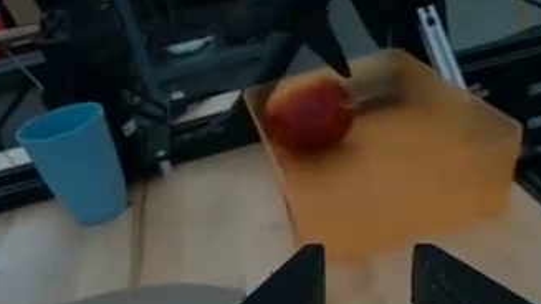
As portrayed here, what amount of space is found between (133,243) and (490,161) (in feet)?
1.057

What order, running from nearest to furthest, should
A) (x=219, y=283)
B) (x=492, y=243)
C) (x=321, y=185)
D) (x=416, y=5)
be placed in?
1. (x=492, y=243)
2. (x=219, y=283)
3. (x=321, y=185)
4. (x=416, y=5)

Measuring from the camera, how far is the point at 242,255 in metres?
0.448

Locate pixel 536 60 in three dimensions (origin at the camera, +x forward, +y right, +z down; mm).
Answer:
(628, 326, -113)

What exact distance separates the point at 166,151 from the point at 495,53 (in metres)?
0.421

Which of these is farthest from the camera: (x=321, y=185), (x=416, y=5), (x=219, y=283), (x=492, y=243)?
(x=416, y=5)

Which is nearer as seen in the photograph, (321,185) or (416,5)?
(321,185)

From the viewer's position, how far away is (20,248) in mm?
545

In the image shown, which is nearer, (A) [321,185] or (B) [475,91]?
(A) [321,185]

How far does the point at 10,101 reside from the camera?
3855mm

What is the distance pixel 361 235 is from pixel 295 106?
18.6 centimetres

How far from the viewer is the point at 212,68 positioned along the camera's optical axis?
2992mm

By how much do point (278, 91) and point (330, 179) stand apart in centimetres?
13.4

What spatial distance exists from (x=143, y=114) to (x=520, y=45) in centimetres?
47.4

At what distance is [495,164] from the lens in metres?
0.391

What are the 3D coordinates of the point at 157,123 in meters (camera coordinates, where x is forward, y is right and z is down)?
(0.639, -0.128, -0.033)

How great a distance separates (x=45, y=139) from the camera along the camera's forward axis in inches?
19.90

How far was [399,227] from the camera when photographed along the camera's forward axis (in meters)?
0.402

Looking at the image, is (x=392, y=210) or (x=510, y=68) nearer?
(x=392, y=210)

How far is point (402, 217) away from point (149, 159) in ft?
1.042

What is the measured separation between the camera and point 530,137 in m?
0.663

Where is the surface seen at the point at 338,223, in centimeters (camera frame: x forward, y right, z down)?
(39.0, 5.1, 5.3)

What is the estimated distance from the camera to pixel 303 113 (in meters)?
0.540
